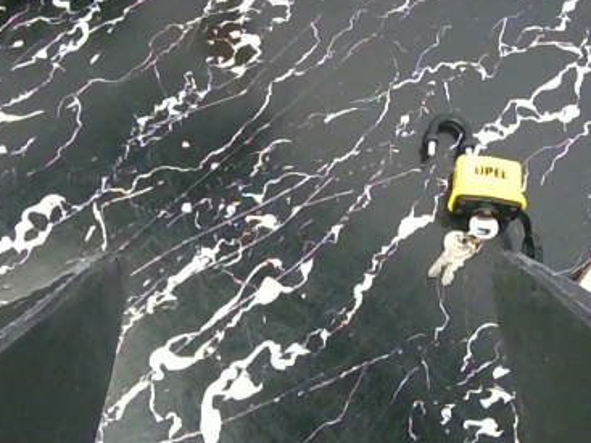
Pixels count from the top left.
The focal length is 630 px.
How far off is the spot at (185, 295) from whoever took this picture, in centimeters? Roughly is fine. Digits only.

41

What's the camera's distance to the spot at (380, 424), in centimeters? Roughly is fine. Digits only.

39

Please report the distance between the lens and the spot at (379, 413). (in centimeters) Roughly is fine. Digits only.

39

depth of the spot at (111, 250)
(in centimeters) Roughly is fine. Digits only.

42

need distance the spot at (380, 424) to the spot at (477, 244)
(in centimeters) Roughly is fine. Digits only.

14

